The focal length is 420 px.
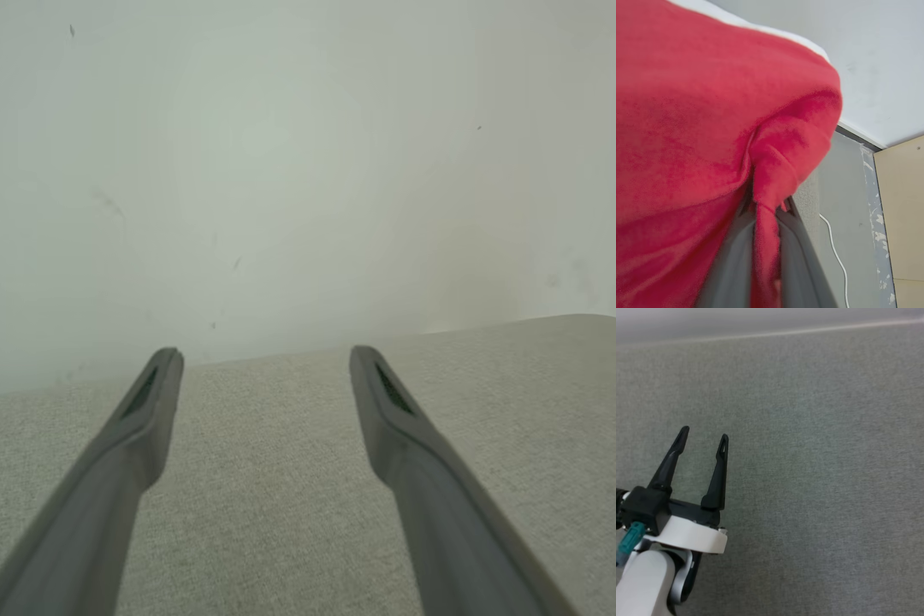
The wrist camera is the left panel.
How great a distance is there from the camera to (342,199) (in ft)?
2.015

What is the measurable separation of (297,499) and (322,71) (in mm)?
505

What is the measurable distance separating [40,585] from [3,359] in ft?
1.774

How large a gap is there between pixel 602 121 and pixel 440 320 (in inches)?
17.68

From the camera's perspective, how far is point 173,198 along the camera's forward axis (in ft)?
1.633

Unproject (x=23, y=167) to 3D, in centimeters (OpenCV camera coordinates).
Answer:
(-29.8, -14.9, 40.9)

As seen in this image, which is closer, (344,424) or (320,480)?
(320,480)

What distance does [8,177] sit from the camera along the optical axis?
405mm

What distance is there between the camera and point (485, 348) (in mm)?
418

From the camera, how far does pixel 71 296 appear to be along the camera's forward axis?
0.480m

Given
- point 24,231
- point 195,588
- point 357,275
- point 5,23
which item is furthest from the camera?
point 357,275

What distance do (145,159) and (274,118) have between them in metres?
0.167

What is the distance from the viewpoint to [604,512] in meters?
0.226

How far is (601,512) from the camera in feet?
0.742

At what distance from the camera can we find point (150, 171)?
474 mm

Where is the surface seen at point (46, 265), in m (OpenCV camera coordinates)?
(-0.302, -0.051, 0.454)

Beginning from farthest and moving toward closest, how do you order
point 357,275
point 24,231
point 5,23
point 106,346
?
point 357,275, point 106,346, point 24,231, point 5,23

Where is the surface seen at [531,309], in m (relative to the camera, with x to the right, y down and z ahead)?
(0.467, 0.004, 0.940)

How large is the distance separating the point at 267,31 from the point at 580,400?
47.9cm

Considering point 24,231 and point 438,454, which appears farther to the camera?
point 24,231

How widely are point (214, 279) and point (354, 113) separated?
11.24 inches

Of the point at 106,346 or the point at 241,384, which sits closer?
the point at 241,384

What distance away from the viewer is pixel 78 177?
438 millimetres
